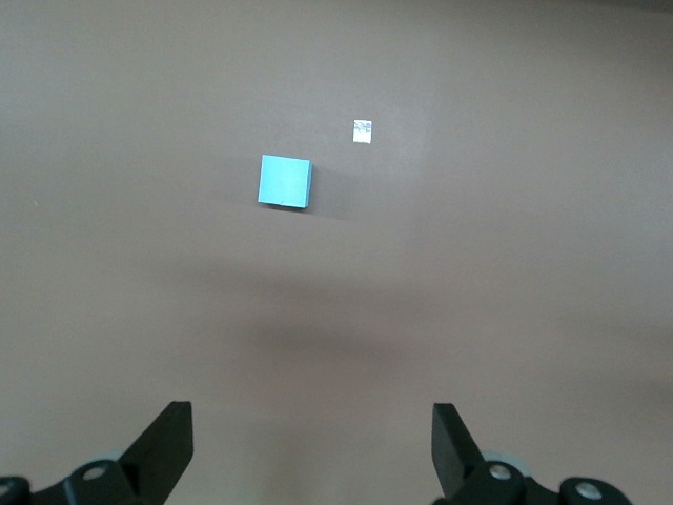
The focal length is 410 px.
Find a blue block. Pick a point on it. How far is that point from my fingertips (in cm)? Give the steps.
Where the fingertips would meet: pixel (314, 411), depth ~ 16.4 cm
Blue block: pixel (286, 176), depth ~ 53.6 cm
Forward = object depth - fingertip depth = 53.6 - 16.4 = 37.2 cm
Right of the fingertips ~ -6.0 cm
Down from the fingertips ~ -16.8 cm
Straight-line distance = sqrt(forward**2 + right**2 + down**2) = sqrt(37.2**2 + (-6.0)**2 + (-16.8)**2) = 41.3 cm
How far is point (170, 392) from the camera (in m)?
0.627
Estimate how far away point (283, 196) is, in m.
0.540
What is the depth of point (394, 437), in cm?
63.7
